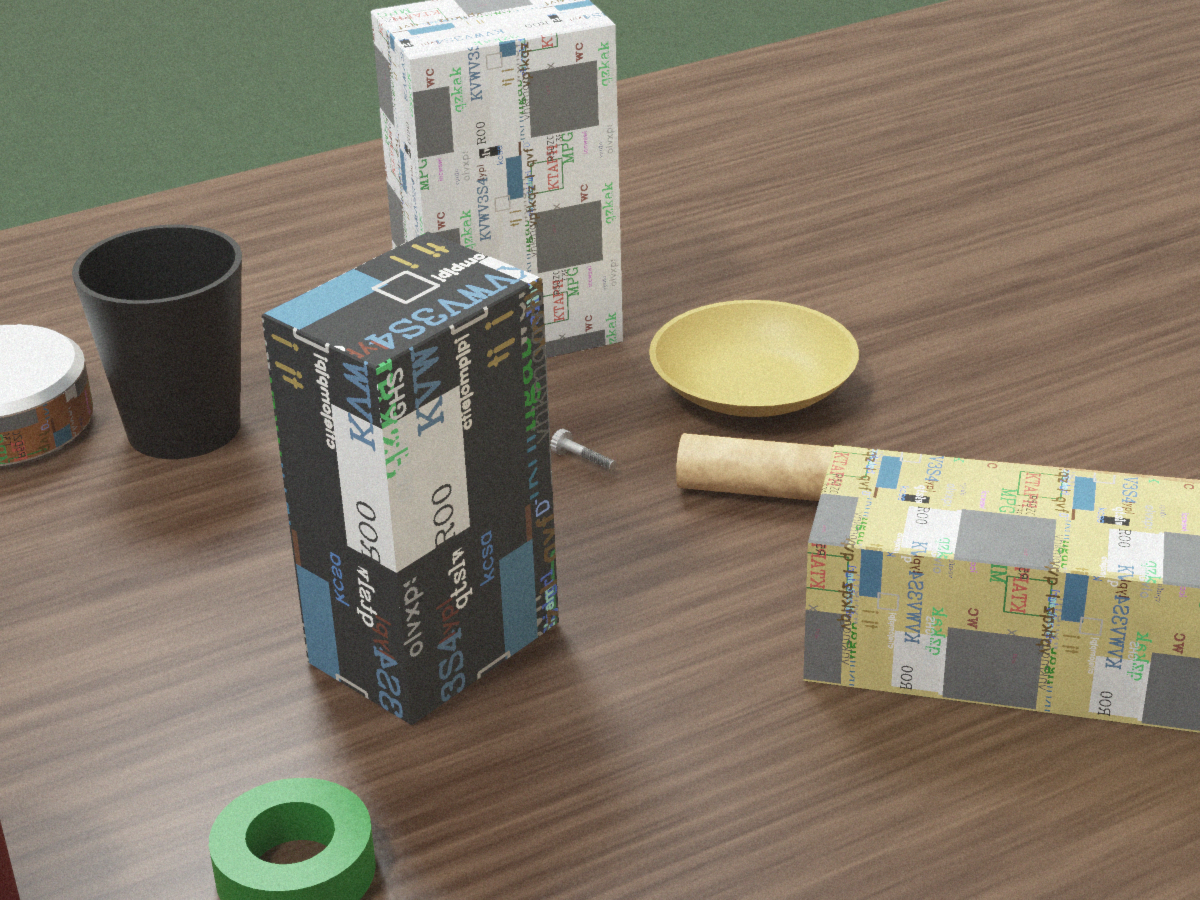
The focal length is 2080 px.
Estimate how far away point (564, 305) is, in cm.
104.2
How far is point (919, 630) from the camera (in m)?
0.81
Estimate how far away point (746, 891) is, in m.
0.74
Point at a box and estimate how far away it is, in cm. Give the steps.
Pixel: (510, 146)
Edges: (387, 181), (618, 175)
Size in pixels = sqrt((618 - 387)**2 + (181 - 175)**2) = 231 px
Real size ~ 11.5 cm
Depth = focal length * real size / size in pixels = 2080 * 11.5 / 231 = 103.5 cm
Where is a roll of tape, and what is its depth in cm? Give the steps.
Pixel: (288, 821)
Edges: (209, 839), (372, 839)
Size in pixels = 372 - 209 = 163 px
Real size ~ 5.8 cm
Depth = focal length * real size / size in pixels = 2080 * 5.8 / 163 = 74.0 cm
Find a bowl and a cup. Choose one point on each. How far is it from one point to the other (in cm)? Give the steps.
Bowl: at (754, 356), depth ~ 104.4 cm
Cup: at (168, 339), depth ~ 94.1 cm
Offset across the image ~ 27.3 cm
Depth offset = 104.4 - 94.1 = 10.3 cm
Distance = sqrt(offset across the image**2 + depth offset**2) = sqrt(27.3**2 + 10.3**2) = 29.2 cm
